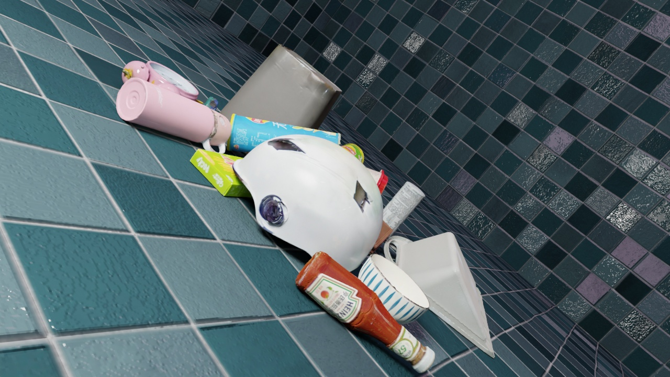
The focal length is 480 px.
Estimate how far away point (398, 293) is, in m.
0.70
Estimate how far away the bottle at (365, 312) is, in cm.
62.7
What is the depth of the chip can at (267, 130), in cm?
92.9
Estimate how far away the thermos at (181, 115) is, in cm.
77.9
